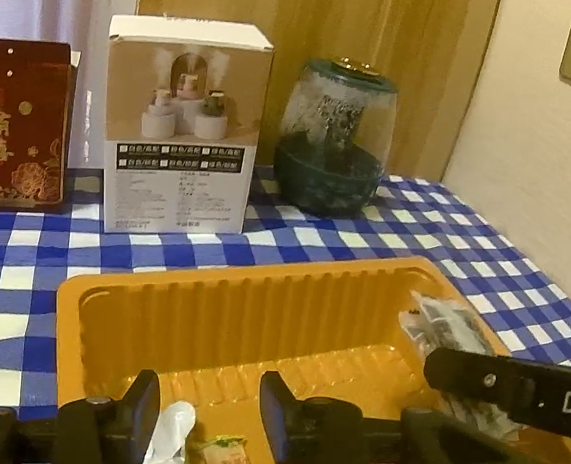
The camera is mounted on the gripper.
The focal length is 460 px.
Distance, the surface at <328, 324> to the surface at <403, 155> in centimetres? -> 43.3 centimeters
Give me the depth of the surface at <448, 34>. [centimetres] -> 59.4 centimeters
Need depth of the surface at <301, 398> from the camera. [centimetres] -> 29.5 centimeters
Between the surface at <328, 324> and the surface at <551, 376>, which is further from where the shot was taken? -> the surface at <328, 324>
